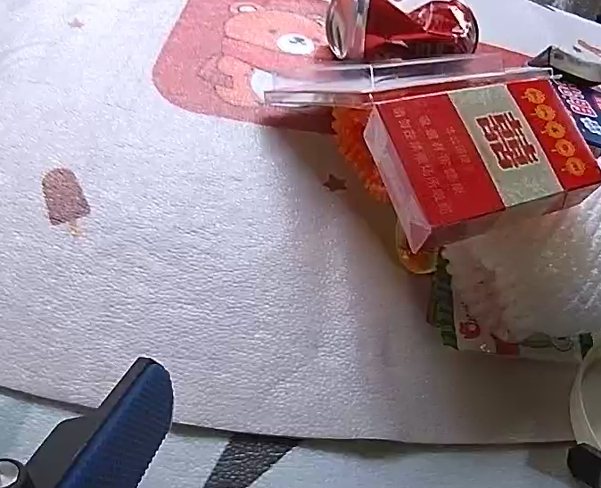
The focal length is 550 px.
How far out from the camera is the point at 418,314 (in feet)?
0.814

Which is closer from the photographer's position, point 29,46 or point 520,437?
point 520,437

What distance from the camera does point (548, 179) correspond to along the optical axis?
19.9 cm

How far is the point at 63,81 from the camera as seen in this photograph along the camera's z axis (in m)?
0.300

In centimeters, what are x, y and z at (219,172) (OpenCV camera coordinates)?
(-4.2, -3.6, 28.1)

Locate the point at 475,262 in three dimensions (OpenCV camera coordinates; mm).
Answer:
(74, 9, 226)

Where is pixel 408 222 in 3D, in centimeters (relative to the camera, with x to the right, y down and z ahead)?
(4.0, -0.8, 19.8)

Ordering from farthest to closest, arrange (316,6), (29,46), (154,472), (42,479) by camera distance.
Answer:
1. (316,6)
2. (29,46)
3. (154,472)
4. (42,479)

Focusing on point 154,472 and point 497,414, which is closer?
point 154,472

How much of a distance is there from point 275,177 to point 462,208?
12.4 cm

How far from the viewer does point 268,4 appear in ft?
1.330

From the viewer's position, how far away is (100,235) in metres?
0.241

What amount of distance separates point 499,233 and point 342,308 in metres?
0.077

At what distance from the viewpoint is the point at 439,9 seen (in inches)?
14.14

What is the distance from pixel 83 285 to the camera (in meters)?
0.224

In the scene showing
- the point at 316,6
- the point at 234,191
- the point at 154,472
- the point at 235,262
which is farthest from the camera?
the point at 316,6

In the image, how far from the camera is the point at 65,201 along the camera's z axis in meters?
0.248

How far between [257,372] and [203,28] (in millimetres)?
256

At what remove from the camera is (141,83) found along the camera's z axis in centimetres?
31.4

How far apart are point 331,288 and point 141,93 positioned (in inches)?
6.47

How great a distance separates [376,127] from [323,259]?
0.251ft

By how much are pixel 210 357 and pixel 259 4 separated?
11.70 inches

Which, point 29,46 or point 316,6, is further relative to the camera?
point 316,6
